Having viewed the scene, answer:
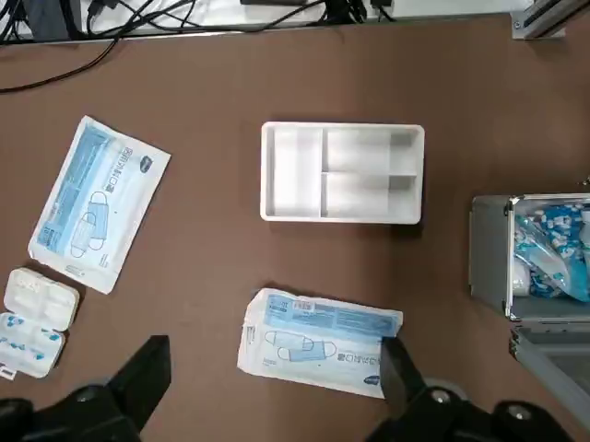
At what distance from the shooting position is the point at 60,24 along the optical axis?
0.544 metres

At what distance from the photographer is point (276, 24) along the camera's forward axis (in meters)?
0.542

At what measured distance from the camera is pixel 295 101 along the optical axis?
0.549m

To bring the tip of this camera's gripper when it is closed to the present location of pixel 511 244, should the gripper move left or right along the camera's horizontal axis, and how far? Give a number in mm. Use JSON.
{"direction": "right", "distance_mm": 275}

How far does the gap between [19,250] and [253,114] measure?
0.437 m

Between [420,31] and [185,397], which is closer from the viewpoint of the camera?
[420,31]

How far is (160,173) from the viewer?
559 millimetres

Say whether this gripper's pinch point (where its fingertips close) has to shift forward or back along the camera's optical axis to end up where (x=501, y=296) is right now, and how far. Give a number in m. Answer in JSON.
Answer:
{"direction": "forward", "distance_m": 0.304}

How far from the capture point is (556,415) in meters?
0.574

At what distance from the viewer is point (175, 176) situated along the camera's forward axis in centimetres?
56.1

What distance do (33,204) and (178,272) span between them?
0.257m

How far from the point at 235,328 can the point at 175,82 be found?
39.9 cm

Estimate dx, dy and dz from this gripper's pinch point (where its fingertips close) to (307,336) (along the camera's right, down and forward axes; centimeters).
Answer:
(2.5, 12.2, 40.3)

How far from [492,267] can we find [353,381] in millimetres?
273

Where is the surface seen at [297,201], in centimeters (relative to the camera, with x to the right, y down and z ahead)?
(0.1, -3.9, 55.9)

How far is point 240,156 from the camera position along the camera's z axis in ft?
1.828

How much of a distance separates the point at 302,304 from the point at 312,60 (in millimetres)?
376

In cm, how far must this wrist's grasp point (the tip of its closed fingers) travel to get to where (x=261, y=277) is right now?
41.7

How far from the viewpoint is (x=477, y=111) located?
544 mm

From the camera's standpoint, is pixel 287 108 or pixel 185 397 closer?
pixel 287 108

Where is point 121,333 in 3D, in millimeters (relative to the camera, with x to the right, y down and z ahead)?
(-286, 176, 581)

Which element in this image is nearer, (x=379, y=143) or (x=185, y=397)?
(x=379, y=143)

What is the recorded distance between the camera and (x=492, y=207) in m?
0.476

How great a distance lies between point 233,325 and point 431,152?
414mm

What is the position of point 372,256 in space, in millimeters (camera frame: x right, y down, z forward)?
(120, 48, 563)
